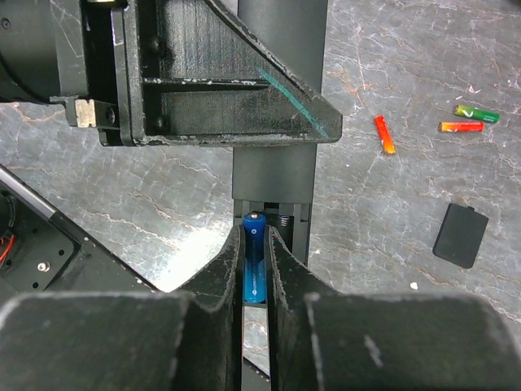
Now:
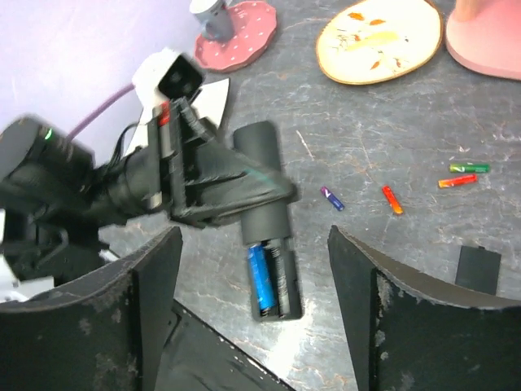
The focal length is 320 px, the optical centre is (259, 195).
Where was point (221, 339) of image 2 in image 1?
[139, 280]
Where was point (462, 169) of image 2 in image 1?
[471, 113]
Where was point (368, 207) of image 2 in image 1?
[353, 138]
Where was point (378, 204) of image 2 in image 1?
[365, 136]
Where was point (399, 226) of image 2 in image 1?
[386, 168]
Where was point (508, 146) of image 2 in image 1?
[519, 96]
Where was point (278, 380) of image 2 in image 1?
hidden
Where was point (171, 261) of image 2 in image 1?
on the gripper
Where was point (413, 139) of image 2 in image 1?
[420, 64]
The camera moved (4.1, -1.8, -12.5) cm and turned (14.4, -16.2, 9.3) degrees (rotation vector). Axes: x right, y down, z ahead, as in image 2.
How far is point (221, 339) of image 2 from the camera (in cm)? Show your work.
Match in image 1: (139, 280)
Lens distortion: small
Without the rotation = (139, 280) rotated by (-14.4, 16.2, -9.3) degrees = (250, 379)
Shift in y = 379 - 339 = 40 px
Pixels from centre = 379 - 195 = 184 px
Depth = (focal length * move down - pixels from centre * move ahead) / shift = (320 * (-1.8) - 184 * (-12.5)) / 40 = (-576 - (-2300)) / 40 = 1724 / 40 = 43.1 cm
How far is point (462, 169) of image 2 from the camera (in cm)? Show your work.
Match in image 1: (471, 113)
Lens distortion: small
Without the rotation = (471, 113) rotated by (-14.4, 16.2, -9.3) degrees = (603, 137)
Shift in x = 603 - 462 = 141 px
Pixels from centre = 603 - 259 = 344 px
Depth = (focal length * move right - pixels from centre * move ahead) / shift = (320 * 4.1 - 344 * (-12.5)) / 141 = (1312 - (-4300)) / 141 = 5612 / 141 = 39.8 cm
